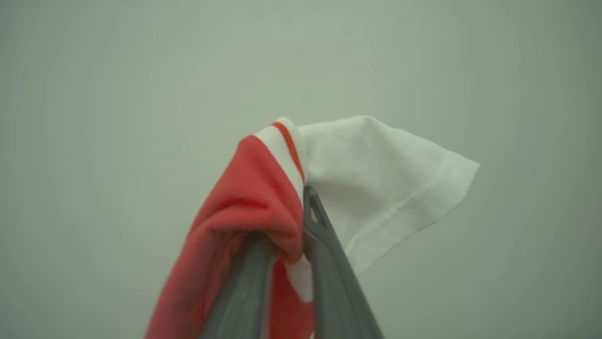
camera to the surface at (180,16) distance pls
The depth is 40.5 centimetres.
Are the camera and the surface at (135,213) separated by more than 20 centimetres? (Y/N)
Y
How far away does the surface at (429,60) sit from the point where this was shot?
Roughly 41.8 centimetres.
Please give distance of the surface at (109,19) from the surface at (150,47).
Somewhere around 9.3 centimetres.
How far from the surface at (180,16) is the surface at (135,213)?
About 37.1 centimetres, straight-line.
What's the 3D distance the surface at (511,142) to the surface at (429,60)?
approx 22.4 centimetres
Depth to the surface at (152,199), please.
The depth is 41.7 centimetres.
